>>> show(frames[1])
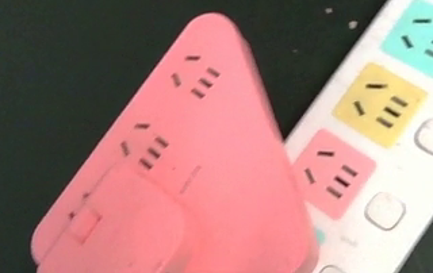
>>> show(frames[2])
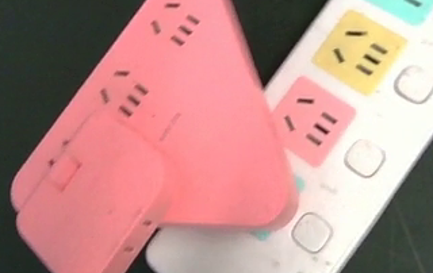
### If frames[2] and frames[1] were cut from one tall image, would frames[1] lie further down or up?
Up

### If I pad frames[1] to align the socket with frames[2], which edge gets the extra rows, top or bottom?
Bottom

